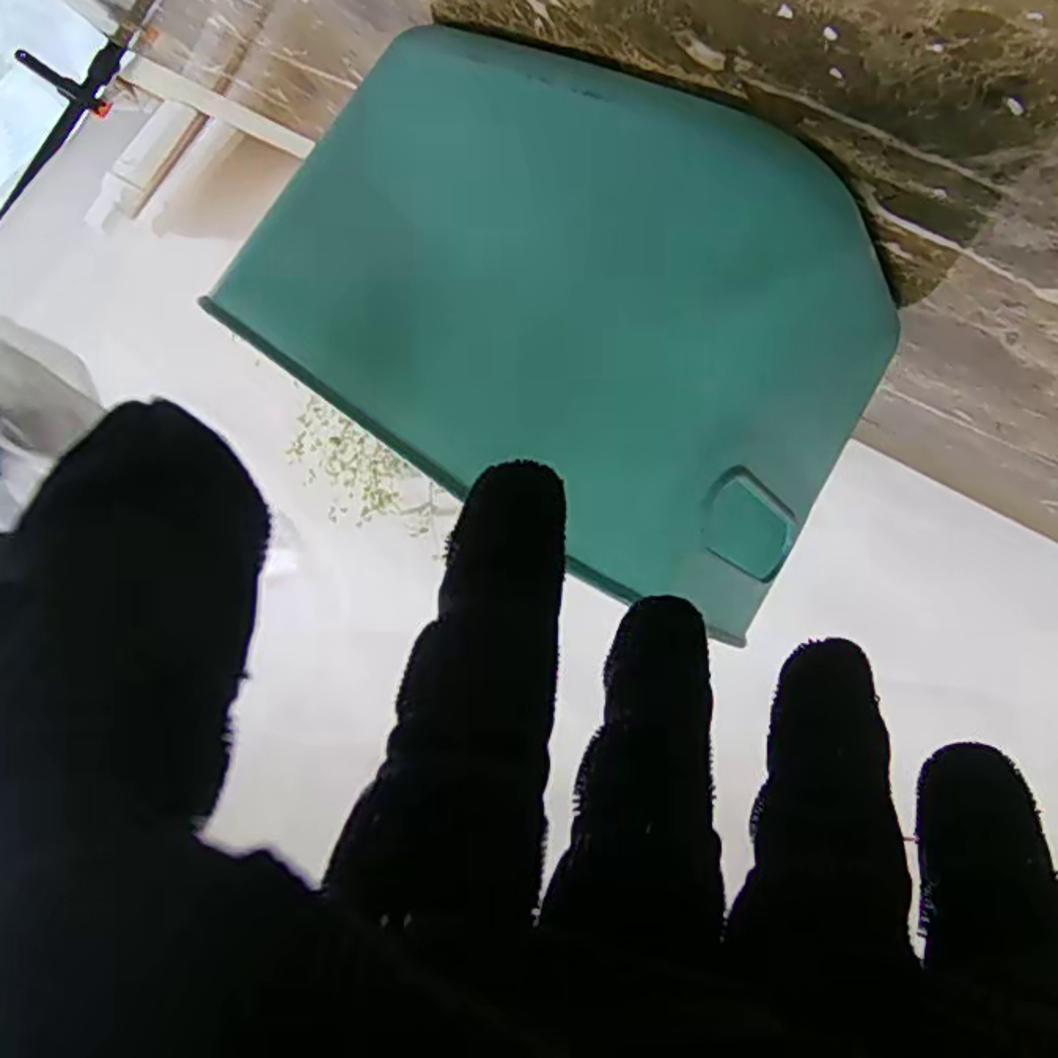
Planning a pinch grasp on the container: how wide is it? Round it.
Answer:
Side to side, the width of the container is about 6 inches.
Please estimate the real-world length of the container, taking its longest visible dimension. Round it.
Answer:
In real life, the container is about 9 inches long.
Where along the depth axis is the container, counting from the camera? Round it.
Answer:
The container lies at roughly 10 inches from the camera.
